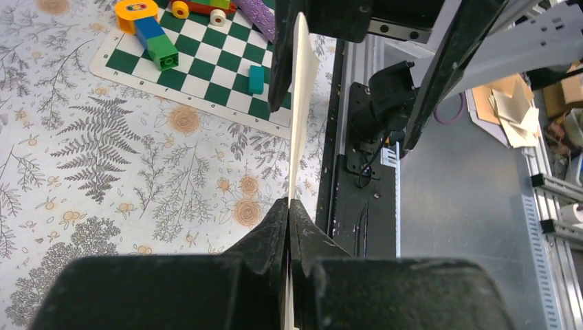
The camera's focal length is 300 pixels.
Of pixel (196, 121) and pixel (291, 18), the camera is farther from pixel (196, 121).
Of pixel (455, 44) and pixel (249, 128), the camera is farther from pixel (249, 128).
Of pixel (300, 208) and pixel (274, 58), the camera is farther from pixel (274, 58).
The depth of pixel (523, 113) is 71.7 centimeters.
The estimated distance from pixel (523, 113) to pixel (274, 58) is 80.1 centimeters.
